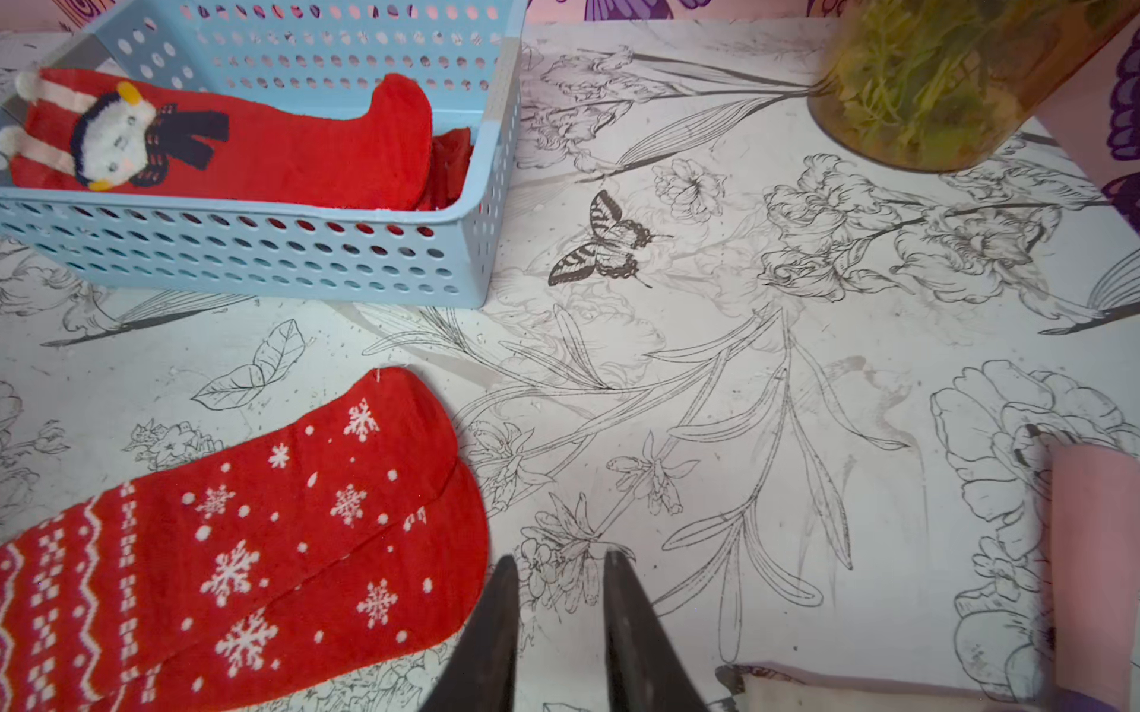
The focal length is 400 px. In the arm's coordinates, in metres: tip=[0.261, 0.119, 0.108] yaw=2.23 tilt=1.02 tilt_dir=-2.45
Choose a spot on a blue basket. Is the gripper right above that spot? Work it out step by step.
Blue basket: pixel (247, 258)
Where the gripper would land: (573, 596)
Gap right in the image ≈ -0.179 m
Gap up in the image ≈ 0.150 m
Image right, in the arm's axes = (cos(yaw), sin(yaw)) = (cos(2.23), sin(2.23)) = (-0.612, 0.790)
Image up, in the arm's axes = (-sin(yaw), cos(yaw)) = (-0.790, -0.612)
Move = gap right × image right + gap up × image up = -0.179 × (-0.612, 0.790) + 0.150 × (-0.790, -0.612) = (-0.009, -0.233) m
New position = tip + move = (0.261, 0.119) + (-0.009, -0.233) = (0.252, -0.114) m
Distance to move = √((-0.009)² + (-0.233)²) = 0.233 m
Lined up (within 0.02 m)? 0.233 ≥ 0.02, so no
